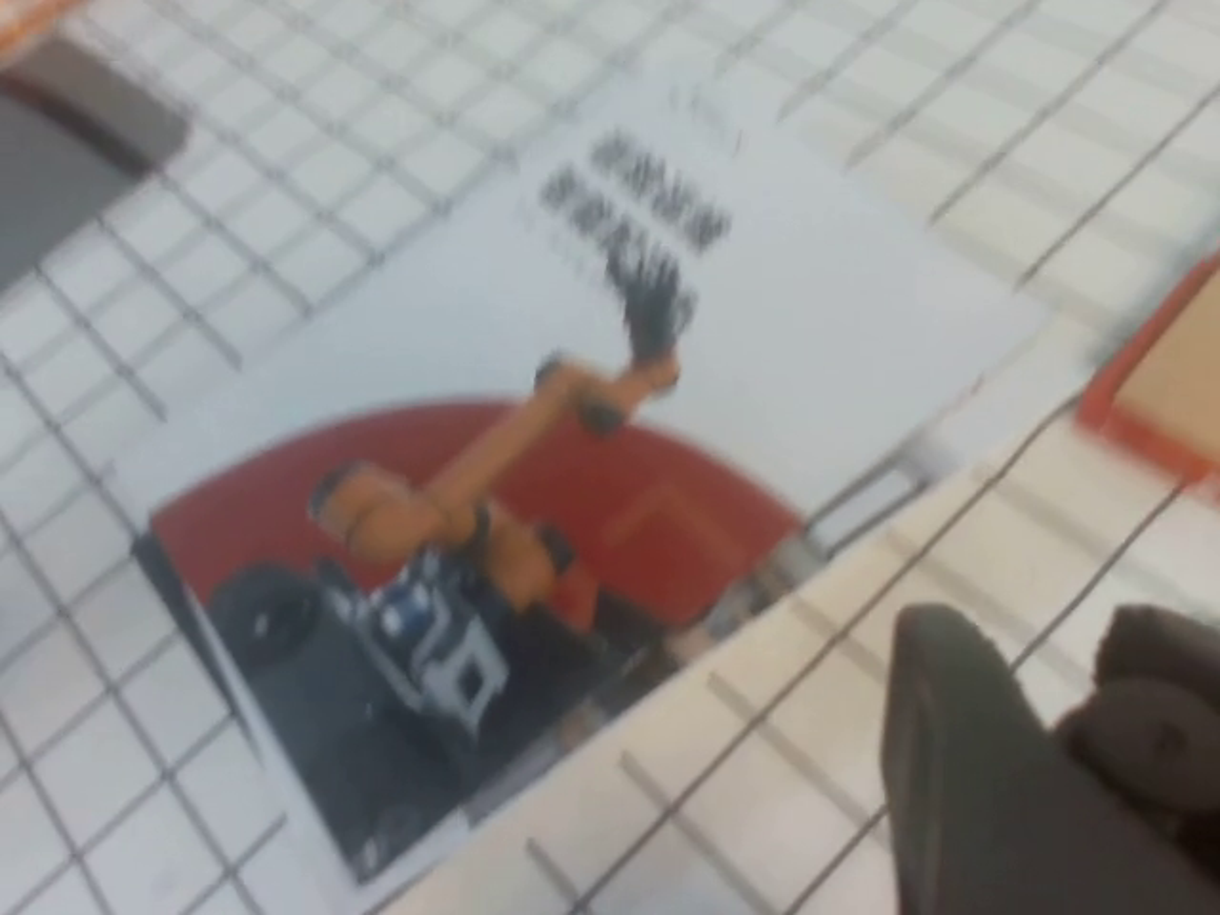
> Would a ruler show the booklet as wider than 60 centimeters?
nope
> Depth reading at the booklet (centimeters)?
41.3 centimeters
